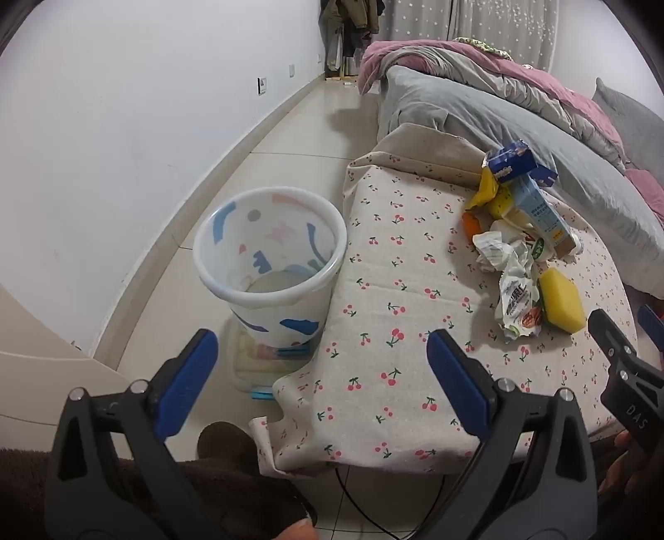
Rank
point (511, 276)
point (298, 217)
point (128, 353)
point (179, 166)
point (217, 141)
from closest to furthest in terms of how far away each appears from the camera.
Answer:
point (511, 276) < point (298, 217) < point (128, 353) < point (179, 166) < point (217, 141)

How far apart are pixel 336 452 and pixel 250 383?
242mm

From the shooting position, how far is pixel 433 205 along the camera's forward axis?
0.33 meters

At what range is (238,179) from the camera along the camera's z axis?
0.91 metres

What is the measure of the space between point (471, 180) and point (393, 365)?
0.31 meters

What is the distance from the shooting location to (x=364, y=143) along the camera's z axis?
111.4 cm

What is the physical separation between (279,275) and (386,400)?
0.33m

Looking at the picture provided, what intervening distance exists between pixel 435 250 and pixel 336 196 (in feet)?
2.00

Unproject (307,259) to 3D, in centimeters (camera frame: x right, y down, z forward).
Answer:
(-2.2, -0.3, 43.6)

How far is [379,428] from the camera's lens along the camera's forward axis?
0.523 feet

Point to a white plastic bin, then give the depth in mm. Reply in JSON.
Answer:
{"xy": [269, 266], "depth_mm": 459}

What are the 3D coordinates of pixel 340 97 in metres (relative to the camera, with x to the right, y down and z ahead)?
(0.155, -1.260, 1.677)

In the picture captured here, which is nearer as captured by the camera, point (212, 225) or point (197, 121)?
point (212, 225)

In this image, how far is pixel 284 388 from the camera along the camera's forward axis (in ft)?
0.84

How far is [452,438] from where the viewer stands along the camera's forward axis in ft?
0.48

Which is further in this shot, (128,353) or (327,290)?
(128,353)

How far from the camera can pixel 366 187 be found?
1.108 ft

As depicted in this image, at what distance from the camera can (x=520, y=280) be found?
8.13 inches
